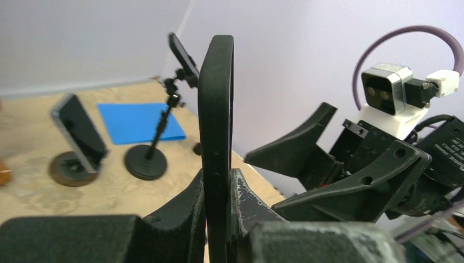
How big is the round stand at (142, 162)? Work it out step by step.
Physical span ≈ 10.4 cm
Edge pixels: (125, 162), (166, 162)
Span in pixels = 166 − 125 = 41 px
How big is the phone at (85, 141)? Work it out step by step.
Physical span ≈ 15.0 cm
Edge pixels: (61, 100), (100, 167)
Span in pixels = √((100 − 61)² + (167 − 100)²) = 78 px
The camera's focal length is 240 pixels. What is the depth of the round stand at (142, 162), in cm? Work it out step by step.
Depth = focal length × physical span / span in pixels = 240 × 10.4 / 41 = 60.9 cm
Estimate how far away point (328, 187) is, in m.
0.190
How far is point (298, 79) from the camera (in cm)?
75.4
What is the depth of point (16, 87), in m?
0.556
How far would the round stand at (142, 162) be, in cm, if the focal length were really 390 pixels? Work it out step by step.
Depth = focal length × physical span / span in pixels = 390 × 10.4 / 41 = 98.9 cm
